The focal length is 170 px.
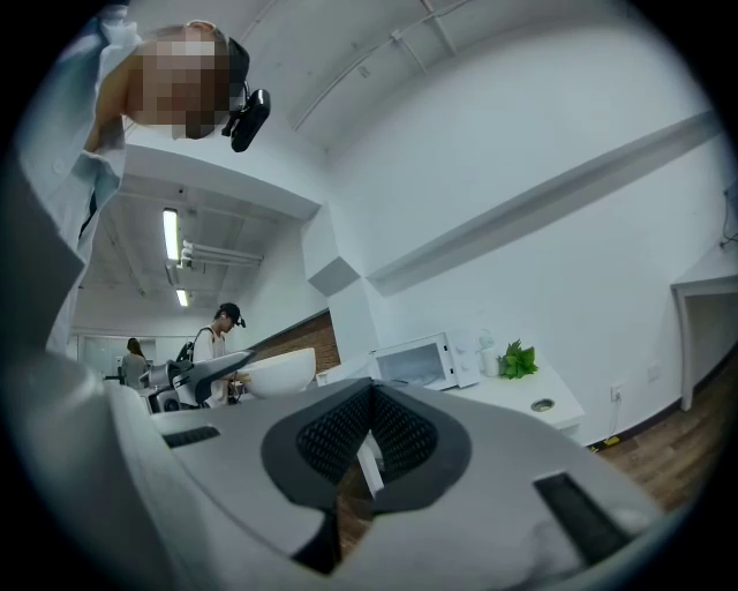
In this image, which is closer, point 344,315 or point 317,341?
point 344,315

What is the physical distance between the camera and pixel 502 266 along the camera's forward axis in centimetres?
77.4

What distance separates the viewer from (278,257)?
2.19m

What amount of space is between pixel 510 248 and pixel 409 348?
72.6 centimetres

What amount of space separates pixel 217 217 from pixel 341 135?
2.02 m

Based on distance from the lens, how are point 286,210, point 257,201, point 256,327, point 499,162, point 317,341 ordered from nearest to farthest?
point 499,162 < point 257,201 < point 286,210 < point 317,341 < point 256,327

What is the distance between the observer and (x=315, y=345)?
1780mm

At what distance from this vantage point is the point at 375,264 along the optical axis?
43.20 inches

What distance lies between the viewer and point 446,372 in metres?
0.66

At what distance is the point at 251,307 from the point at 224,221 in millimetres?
1597

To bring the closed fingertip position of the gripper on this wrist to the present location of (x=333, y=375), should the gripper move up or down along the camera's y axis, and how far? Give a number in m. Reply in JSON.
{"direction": "down", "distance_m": 0.179}

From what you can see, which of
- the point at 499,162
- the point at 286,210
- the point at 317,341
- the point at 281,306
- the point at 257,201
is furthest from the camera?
the point at 281,306

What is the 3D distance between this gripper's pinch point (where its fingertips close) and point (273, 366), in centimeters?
10.2

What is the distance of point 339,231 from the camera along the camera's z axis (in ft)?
3.74

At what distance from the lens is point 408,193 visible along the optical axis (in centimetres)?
95.7

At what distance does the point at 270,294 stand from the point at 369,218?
190.5 centimetres

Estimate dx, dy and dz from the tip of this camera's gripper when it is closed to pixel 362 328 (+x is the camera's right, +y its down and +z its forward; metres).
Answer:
(-0.040, 0.174, 0.999)

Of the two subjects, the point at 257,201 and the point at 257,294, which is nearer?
the point at 257,201

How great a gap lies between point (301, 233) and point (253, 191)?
53.1cm

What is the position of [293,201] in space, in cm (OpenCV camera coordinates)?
(-56.1, -67.3, 113.1)

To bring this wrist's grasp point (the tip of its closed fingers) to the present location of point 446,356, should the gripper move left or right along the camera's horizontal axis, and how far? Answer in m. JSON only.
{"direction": "right", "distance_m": 0.329}

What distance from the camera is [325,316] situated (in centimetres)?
167.8

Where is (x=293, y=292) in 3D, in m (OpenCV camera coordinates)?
(-0.854, -0.006, 1.850)

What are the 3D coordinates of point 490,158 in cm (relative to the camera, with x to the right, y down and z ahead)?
(61.8, -68.9, 65.1)

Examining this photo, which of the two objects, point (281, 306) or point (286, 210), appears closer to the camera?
point (286, 210)

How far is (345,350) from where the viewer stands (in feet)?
3.94

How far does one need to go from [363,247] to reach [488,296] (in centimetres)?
82.1
